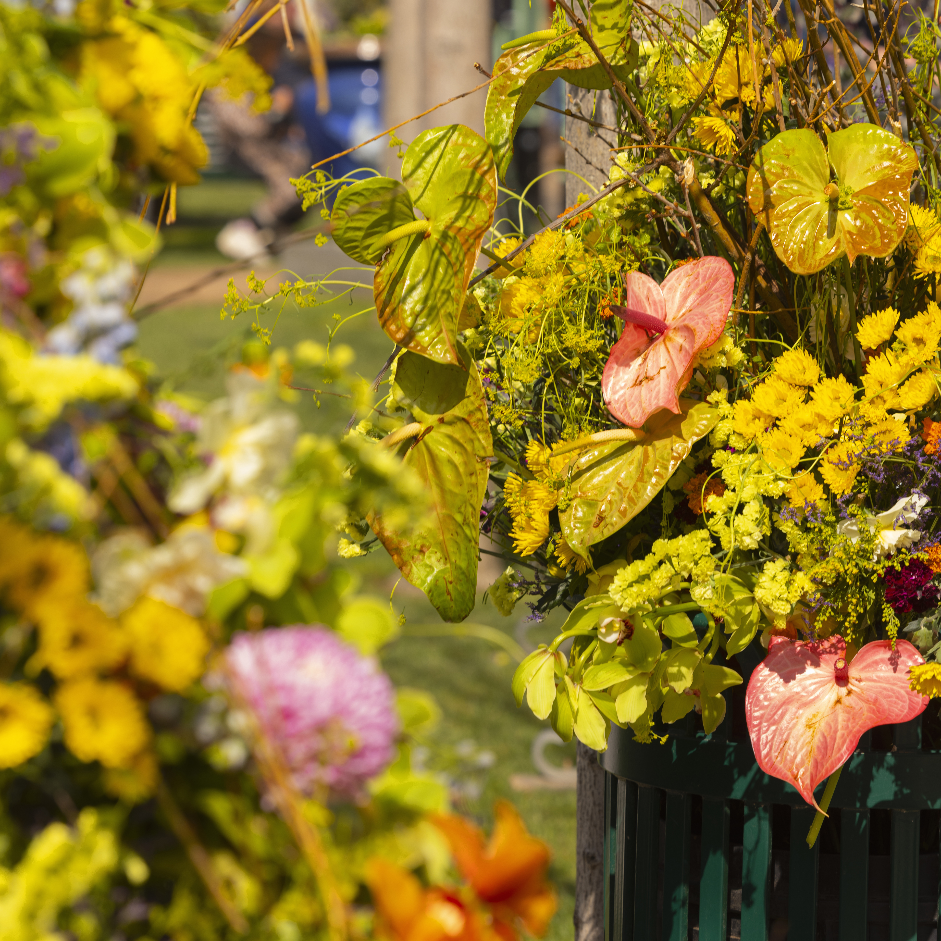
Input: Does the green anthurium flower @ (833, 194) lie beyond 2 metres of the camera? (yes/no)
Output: No
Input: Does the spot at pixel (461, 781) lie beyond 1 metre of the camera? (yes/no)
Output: No
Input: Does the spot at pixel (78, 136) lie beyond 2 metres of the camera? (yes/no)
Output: No
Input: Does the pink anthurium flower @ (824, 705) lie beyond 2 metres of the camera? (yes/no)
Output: No
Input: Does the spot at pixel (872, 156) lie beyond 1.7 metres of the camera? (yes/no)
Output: No
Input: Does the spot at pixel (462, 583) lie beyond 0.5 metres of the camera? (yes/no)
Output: Yes
